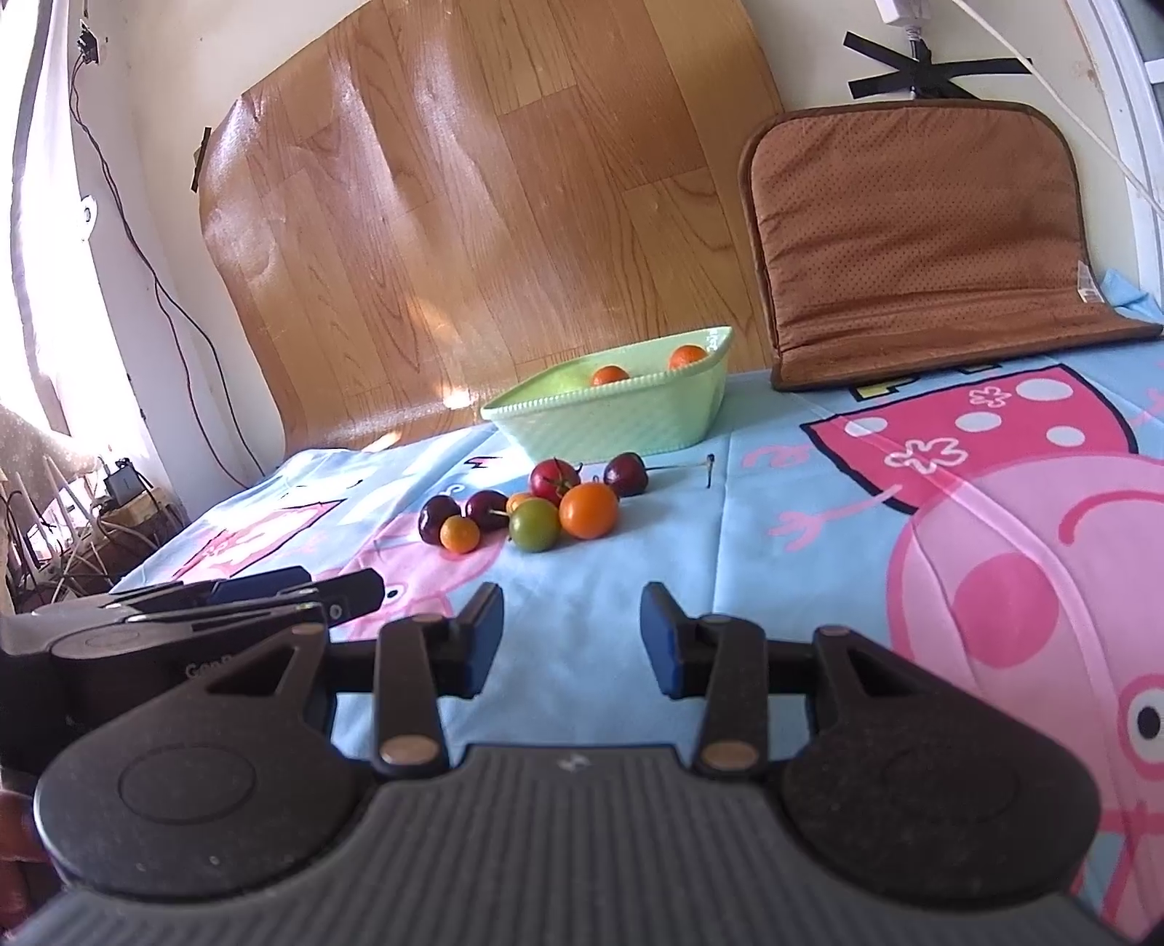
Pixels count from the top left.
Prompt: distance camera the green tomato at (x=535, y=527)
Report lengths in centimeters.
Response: approximately 27.0 centimeters

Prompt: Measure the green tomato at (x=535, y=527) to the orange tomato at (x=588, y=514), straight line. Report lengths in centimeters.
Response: approximately 2.8 centimeters

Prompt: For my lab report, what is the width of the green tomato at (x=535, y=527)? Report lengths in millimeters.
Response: approximately 26 millimeters

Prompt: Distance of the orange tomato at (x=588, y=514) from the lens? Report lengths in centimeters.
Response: approximately 26.3 centimeters

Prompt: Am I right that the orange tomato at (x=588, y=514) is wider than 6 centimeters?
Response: no

